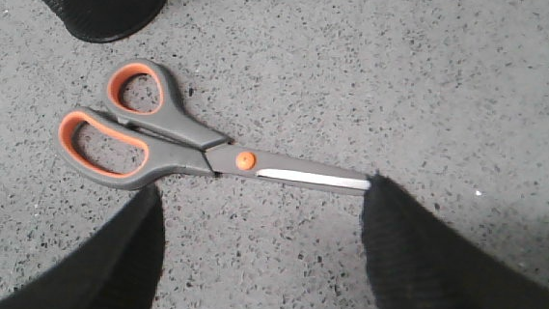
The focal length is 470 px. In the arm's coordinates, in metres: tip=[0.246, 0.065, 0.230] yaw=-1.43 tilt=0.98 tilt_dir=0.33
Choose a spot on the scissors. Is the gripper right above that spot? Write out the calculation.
Scissors: at (181, 146)
Going straight down, the gripper lands at: (341, 300)
Error right in the image ≈ -0.075 m
Error up in the image ≈ 0.080 m
Image right, in the arm's axes = (cos(yaw), sin(yaw)) = (cos(-1.43), sin(-1.43)) = (0.140, -0.990)
Image up, in the arm's axes = (-sin(yaw), cos(yaw)) = (0.990, 0.140)
Move = error right × image right + error up × image up = -0.075 × (0.140, -0.990) + 0.080 × (0.990, 0.140) = (0.069, 0.085) m
New position = tip + move = (0.246, 0.065) + (0.069, 0.085) = (0.315, 0.150) m
Distance to move = √(0.069² + 0.085²) = 0.109 m
Lined up (within 0.02 m)? 0.109 ≥ 0.02, so no
